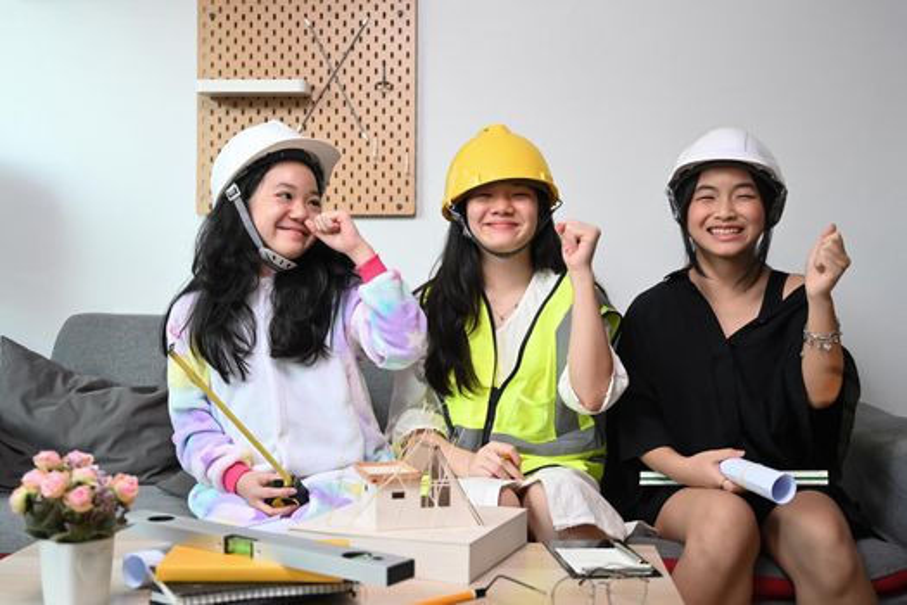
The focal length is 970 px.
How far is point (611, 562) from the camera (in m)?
1.33
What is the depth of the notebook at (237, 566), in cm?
111.4
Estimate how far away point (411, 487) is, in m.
1.34
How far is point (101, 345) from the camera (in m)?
2.53
